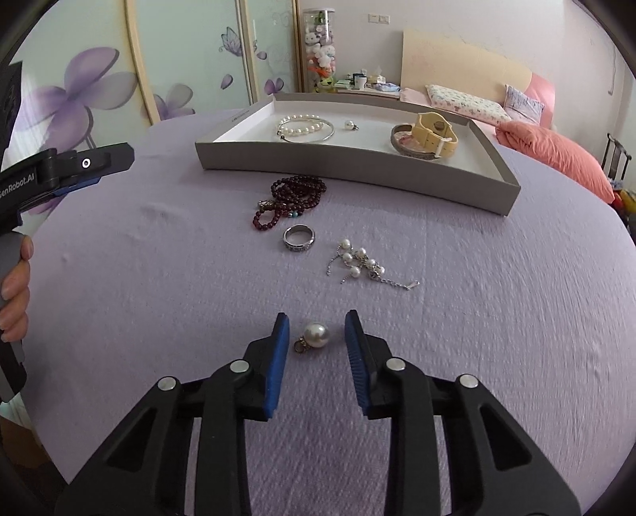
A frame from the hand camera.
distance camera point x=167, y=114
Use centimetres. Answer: 74.7
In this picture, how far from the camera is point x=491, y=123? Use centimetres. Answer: 120.2
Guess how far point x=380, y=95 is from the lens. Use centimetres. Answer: 150.4
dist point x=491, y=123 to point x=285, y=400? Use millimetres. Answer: 1937
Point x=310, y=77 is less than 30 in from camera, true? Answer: no
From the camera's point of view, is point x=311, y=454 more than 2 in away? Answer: yes
